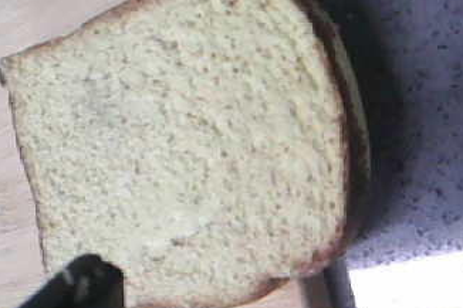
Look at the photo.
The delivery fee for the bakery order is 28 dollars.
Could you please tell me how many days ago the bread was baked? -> I can't tell from the photo when the bread was baked.
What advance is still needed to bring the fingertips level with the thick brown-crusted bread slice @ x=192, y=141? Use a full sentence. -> Along the tool axis, the thick brown-crusted bread slice @ x=192, y=141 sits beyond the tool tip by 0.119 m.
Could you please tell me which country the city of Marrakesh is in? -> Marrakesh is in Morocco.
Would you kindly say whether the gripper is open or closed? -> I can't tell whether the gripper is open or closed, because too little of it is in view.
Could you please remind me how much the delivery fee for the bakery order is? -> 28 dollars
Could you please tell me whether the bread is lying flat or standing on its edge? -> The bread is lying flat.
